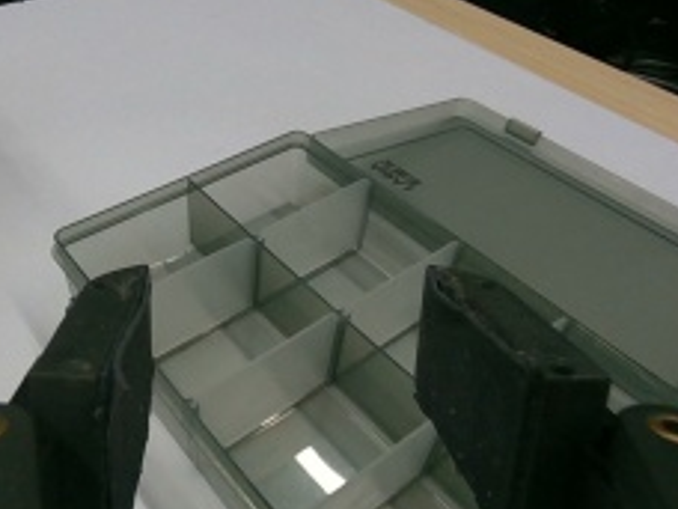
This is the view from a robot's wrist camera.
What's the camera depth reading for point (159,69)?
0.420 m.
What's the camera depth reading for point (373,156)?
0.344 m.
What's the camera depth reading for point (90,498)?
0.066 m.
